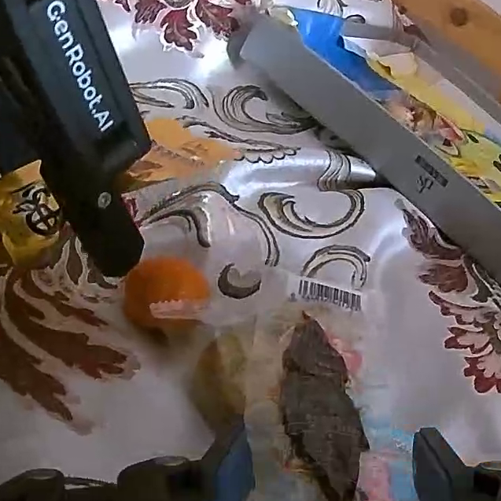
1. Could you tell me whether the orange ball would fit into a gap 0.023 metres wide?
A. Yes
B. No
B
